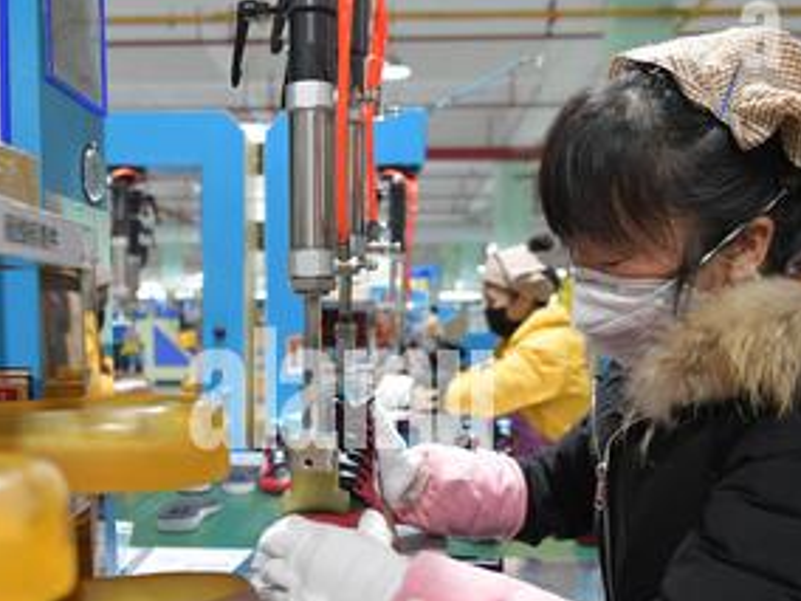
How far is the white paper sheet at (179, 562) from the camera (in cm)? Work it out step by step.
Endpoints: (125, 561), (248, 558)
Actual size ≈ 29.4 cm
Apparent size = √((248 − 125)² + (561 − 558)²) = 123 px
Focal length ≈ 940 px
Depth = focal length × actual size / apparent size = 940 × 29.4 / 123 = 224.7 cm
